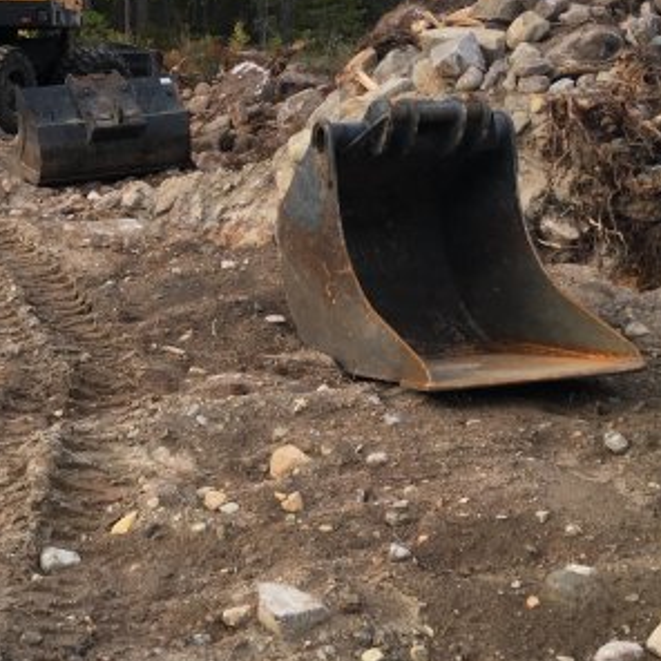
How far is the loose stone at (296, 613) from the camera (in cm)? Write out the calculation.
Edge pixels: (256, 609), (328, 610)
True size: about 16.5 cm
Size in the image = sqrt((328 - 256)^2 + (610 - 609)^2) = 72 px
Focal length: about 1220 px
Depth = focal length * true size / size in the image = 1220 * 16.5 / 72 = 279.6 cm
